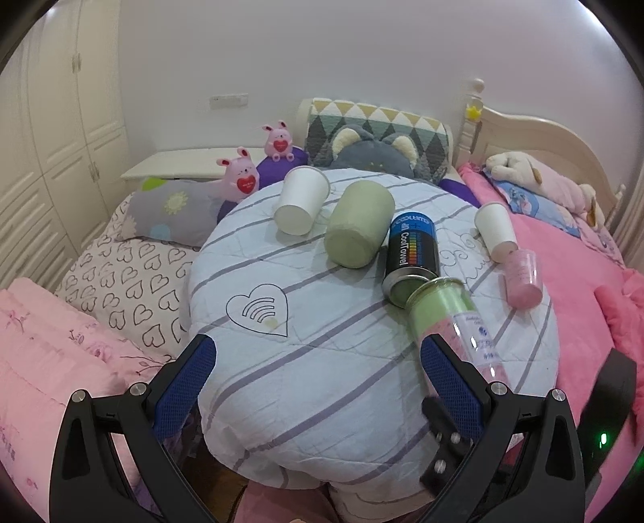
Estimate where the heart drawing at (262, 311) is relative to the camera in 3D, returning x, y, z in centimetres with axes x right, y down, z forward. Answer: (-5.3, 4.6, 23.8)
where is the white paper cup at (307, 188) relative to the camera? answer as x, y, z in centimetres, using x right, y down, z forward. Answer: (-1.2, -10.1, 31.8)
